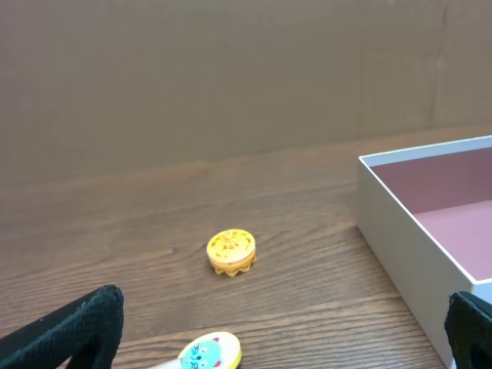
Q1. how far from the yellow round toy at pixel 232,246 are the gripper tips right now
A1. About 261 mm from the yellow round toy at pixel 232,246.

